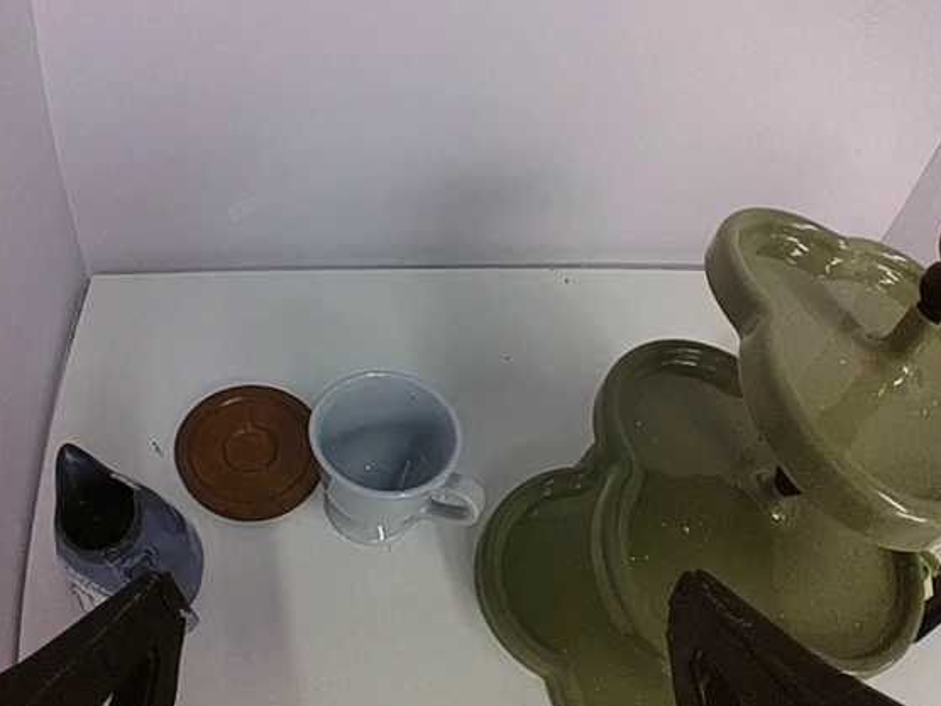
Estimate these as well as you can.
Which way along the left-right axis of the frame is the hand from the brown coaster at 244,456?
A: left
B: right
B
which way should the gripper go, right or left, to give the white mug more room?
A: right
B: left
A
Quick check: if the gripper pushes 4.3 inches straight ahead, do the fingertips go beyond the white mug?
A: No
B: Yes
A
